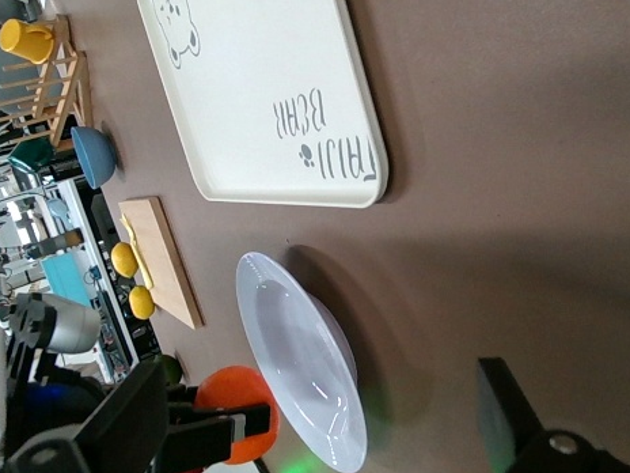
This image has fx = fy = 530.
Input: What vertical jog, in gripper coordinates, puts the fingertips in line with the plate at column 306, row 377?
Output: 0.192 m down
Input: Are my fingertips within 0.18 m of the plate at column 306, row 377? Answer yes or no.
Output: no
